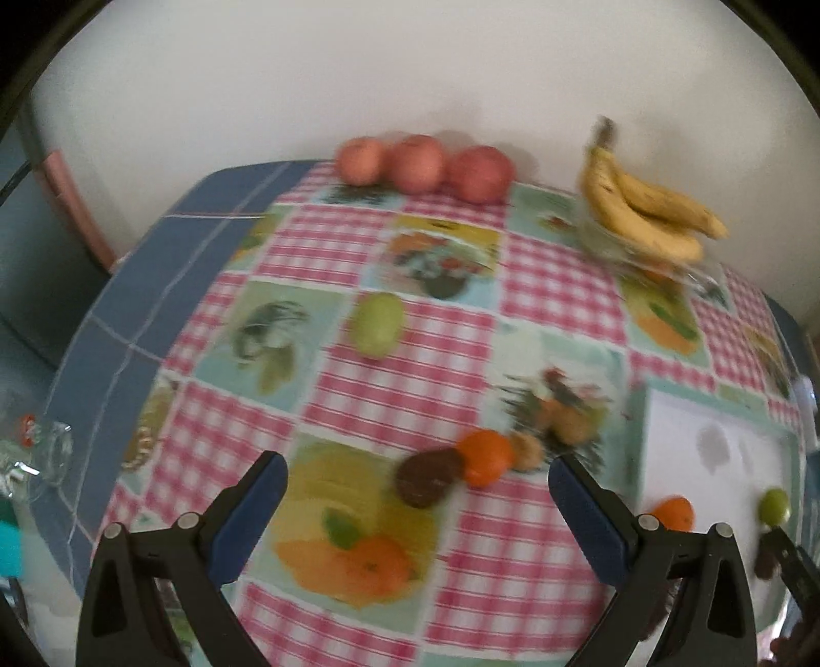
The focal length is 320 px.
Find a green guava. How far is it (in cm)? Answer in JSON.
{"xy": [376, 324], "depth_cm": 21.1}
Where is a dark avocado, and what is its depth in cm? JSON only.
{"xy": [428, 477], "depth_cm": 16.2}
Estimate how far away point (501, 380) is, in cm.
22.3
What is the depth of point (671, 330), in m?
0.236
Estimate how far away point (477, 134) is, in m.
0.331
